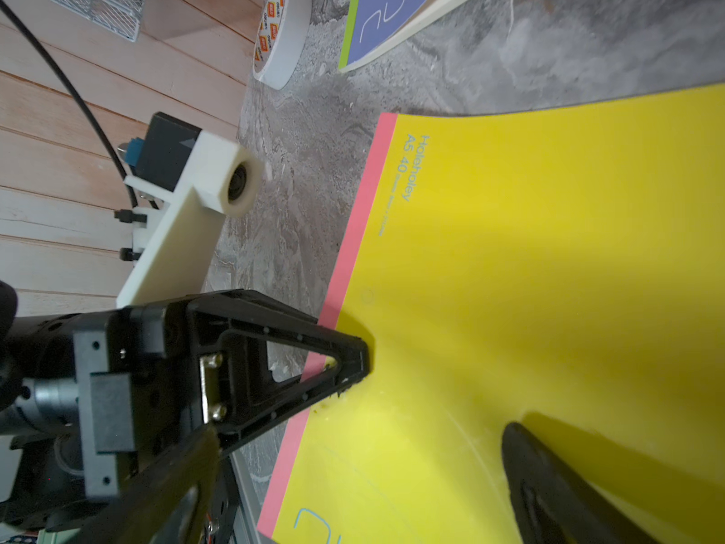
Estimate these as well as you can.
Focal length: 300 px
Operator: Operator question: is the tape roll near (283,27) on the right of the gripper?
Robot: no
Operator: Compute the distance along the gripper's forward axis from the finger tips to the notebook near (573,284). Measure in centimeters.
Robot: approximately 1.5 cm
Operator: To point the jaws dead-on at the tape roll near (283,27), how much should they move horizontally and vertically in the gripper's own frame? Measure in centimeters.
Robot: left 7.7 cm, then up 14.8 cm
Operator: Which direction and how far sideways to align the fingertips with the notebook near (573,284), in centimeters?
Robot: right 6.0 cm
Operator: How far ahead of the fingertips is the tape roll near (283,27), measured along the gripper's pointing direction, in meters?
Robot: approximately 0.278 m
